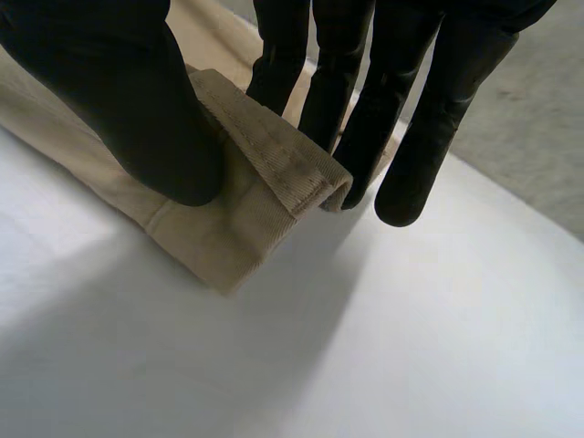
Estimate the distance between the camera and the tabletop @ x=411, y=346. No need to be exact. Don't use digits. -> Thirty centimetres.
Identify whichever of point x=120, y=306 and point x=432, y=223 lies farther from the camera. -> Point x=432, y=223.
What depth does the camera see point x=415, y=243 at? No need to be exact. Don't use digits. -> Thirty-nine centimetres.
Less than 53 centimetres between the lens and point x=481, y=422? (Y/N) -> Y.
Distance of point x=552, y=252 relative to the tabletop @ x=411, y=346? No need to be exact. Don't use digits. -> Thirty-four centimetres.
